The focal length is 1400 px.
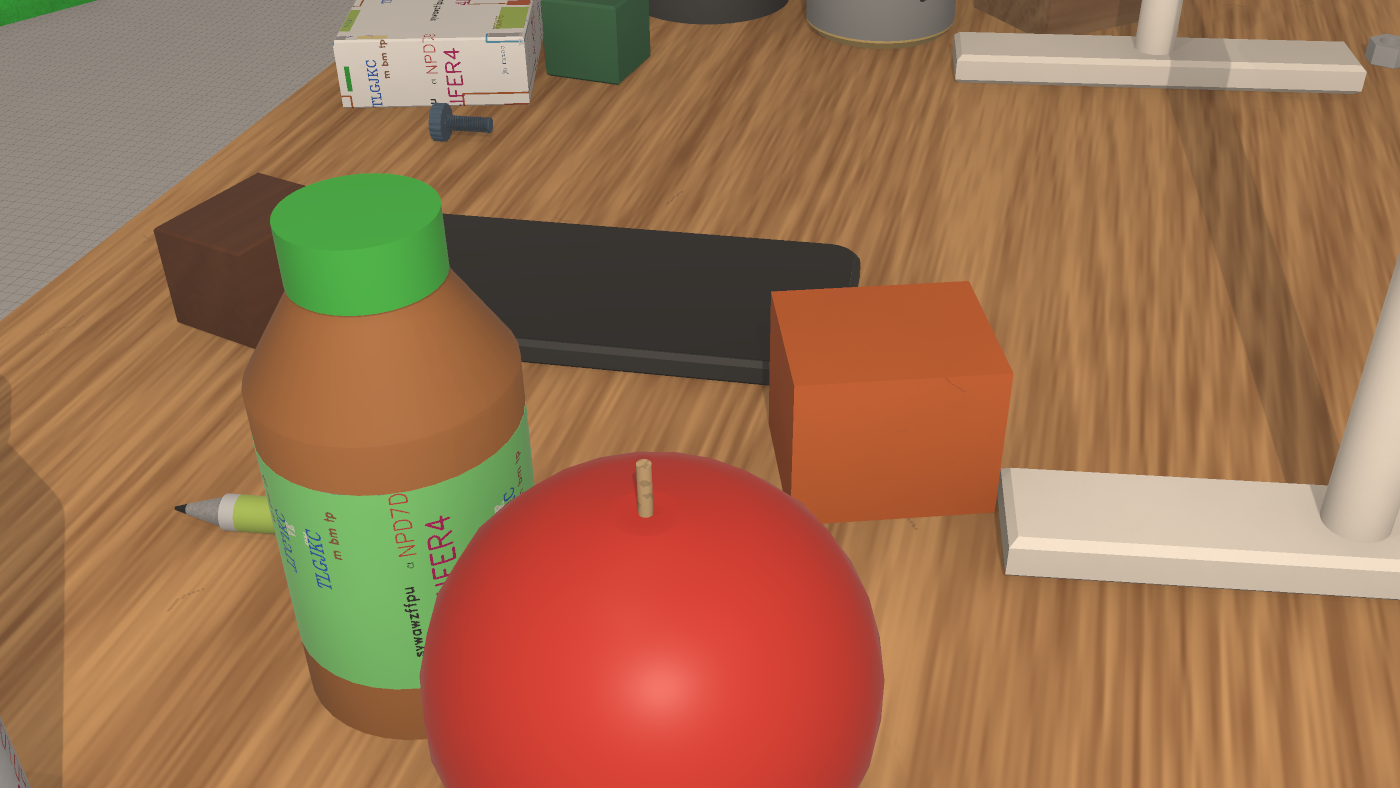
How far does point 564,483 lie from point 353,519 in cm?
4.3

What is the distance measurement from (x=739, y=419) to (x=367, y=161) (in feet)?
0.705

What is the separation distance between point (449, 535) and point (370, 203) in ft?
0.207

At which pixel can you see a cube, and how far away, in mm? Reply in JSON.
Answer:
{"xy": [595, 38], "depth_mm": 569}

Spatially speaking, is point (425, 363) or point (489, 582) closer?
point (489, 582)

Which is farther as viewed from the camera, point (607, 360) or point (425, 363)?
point (607, 360)

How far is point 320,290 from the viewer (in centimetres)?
24.3

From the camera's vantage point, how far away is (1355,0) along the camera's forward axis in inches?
25.60

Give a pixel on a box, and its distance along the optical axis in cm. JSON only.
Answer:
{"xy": [438, 52], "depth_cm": 54.9}

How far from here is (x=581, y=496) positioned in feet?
0.776

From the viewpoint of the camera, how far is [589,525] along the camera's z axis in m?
0.229

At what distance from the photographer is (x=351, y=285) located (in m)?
0.241

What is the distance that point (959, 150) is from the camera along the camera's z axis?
0.522 meters

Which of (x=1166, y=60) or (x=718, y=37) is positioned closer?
(x=1166, y=60)

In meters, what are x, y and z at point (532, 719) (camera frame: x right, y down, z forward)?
(-0.026, 0.050, 0.215)

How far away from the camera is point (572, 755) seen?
0.213 meters

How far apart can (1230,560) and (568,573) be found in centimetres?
17.0

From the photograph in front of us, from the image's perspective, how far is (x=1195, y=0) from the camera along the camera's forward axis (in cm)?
65.3

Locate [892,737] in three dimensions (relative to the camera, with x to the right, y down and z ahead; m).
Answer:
(0.040, 0.071, 0.289)
